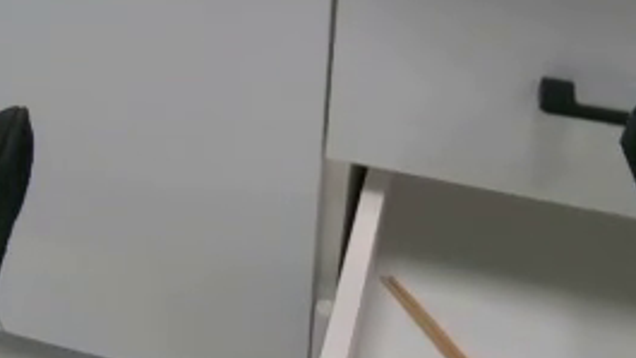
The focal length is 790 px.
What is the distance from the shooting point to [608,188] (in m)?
0.54

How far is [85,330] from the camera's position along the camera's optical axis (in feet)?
2.91

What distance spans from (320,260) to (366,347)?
0.306 ft

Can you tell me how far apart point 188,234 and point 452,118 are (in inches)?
10.73

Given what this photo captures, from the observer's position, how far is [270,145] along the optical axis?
1.879 ft

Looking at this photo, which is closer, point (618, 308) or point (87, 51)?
point (87, 51)

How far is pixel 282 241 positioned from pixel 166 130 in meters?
0.14

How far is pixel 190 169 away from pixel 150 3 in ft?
0.50

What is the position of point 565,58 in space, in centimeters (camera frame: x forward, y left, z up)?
(46.8, -14.4, 7.1)

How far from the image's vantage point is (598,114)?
480mm

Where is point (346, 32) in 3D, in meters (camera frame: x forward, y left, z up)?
(0.485, -0.017, 0.090)

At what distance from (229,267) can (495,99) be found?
31.0 cm

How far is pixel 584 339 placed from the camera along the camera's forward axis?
706 millimetres

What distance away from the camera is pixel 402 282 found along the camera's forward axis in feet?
2.41

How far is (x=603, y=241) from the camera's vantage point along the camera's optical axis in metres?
0.78

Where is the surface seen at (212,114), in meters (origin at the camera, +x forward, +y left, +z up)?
(0.565, 0.078, 0.047)

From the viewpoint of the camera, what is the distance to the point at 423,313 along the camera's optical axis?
713 mm

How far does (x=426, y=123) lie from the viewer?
53.0 cm

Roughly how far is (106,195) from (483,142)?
328mm
